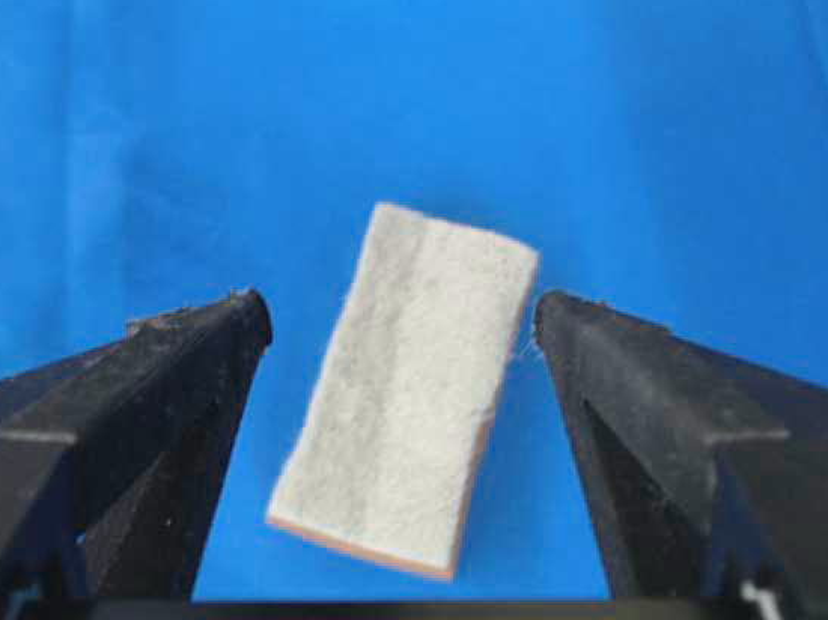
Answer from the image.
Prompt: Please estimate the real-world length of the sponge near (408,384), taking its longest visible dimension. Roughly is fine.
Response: 4 inches or so.

